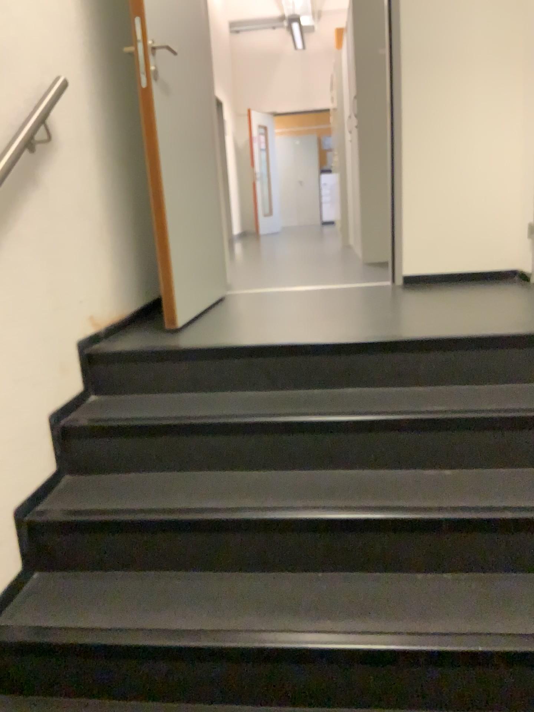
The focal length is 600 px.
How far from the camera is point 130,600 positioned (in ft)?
4.99

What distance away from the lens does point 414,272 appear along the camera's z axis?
3123 mm

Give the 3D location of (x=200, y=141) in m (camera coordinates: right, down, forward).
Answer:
(-0.30, -0.93, 2.71)

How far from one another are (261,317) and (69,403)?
2.96 ft

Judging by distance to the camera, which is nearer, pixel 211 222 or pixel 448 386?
pixel 448 386

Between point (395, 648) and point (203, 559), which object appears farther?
point (203, 559)

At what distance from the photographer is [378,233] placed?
432 centimetres

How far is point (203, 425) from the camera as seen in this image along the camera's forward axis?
1.83m

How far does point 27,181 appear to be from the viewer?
175 centimetres

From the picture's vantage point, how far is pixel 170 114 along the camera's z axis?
7.91ft

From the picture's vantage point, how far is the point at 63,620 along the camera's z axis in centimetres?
146

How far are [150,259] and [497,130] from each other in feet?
5.92

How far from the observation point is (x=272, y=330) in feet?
7.41

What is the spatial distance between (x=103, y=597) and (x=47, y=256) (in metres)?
1.01

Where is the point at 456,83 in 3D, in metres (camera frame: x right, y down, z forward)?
(0.92, -1.28, 2.90)

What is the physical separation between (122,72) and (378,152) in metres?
2.21

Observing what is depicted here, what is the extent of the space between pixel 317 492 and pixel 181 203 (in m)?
1.38

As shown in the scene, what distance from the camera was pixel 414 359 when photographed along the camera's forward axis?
199 centimetres

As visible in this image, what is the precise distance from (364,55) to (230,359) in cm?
308

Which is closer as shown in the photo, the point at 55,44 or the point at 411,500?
the point at 411,500

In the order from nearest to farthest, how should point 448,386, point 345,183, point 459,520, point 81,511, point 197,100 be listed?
point 459,520 < point 81,511 < point 448,386 < point 197,100 < point 345,183

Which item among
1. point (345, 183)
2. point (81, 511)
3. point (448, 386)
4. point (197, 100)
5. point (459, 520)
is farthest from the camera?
point (345, 183)

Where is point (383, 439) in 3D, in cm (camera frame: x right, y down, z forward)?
(35, 27, 177)
